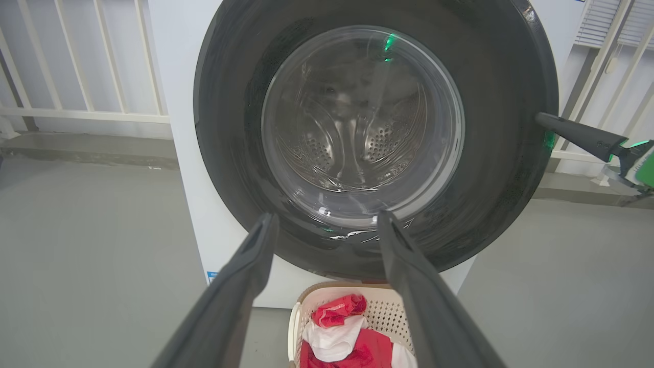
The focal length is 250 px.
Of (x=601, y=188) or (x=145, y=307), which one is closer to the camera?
(x=145, y=307)

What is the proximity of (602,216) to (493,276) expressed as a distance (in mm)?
1006

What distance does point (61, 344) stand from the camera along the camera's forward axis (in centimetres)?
46.3

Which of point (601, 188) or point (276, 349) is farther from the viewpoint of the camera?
point (601, 188)

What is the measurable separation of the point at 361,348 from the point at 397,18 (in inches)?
23.08

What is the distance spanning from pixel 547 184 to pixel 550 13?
1.395m

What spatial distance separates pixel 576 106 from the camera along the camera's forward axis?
1168mm

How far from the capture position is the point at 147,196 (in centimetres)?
93.3

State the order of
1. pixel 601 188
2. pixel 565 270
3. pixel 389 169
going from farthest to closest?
pixel 601 188 → pixel 565 270 → pixel 389 169

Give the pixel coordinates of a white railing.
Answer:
[76, 115]

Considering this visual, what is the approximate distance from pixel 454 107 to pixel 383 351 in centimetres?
50.5

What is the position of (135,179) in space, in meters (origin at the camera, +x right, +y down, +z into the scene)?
(-0.813, -0.065, 1.026)

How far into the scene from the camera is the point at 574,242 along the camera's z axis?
106.8 cm

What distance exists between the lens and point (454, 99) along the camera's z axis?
38.0 centimetres

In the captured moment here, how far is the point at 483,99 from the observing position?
359 mm

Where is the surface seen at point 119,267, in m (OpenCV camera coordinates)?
(-0.560, 0.195, 0.645)

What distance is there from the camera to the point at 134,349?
485 mm

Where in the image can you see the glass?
(357,128)

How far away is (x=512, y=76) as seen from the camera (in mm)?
324
